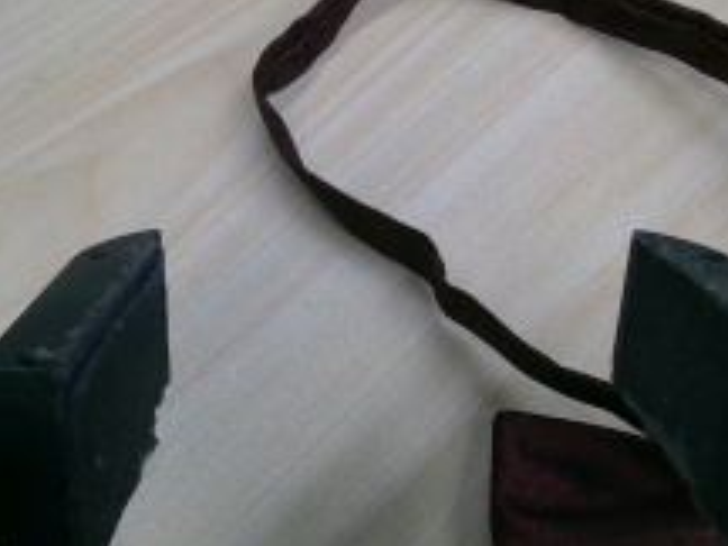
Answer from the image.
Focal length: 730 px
(1) Depth estimate for the spot at pixel <193, 200>, please. Report lengths in millimetres. Roughly is fine. Use a full sentence.
Solution: The spot at pixel <193, 200> sits 173 millimetres from the camera.
(2) Depth estimate for the spot at pixel <85, 345>, please. Report lengths in millimetres. Roughly is fine. Use a full sentence.
Solution: The spot at pixel <85, 345> sits 72 millimetres from the camera.
(3) Depth estimate for the spot at pixel <55, 267>, please. Report lengths in millimetres. Roughly is fine. Use a full sentence.
Solution: The spot at pixel <55, 267> sits 165 millimetres from the camera.
(4) Depth estimate for the spot at pixel <197, 487>, please. Report lengths in millimetres. Roughly is fine. Use a full sentence.
Solution: The spot at pixel <197, 487> sits 144 millimetres from the camera.
(5) Depth estimate for the spot at pixel <240, 32>, please. Report lengths in millimetres. Roughly is fine. Use a full sentence.
Solution: The spot at pixel <240, 32> sits 196 millimetres from the camera.
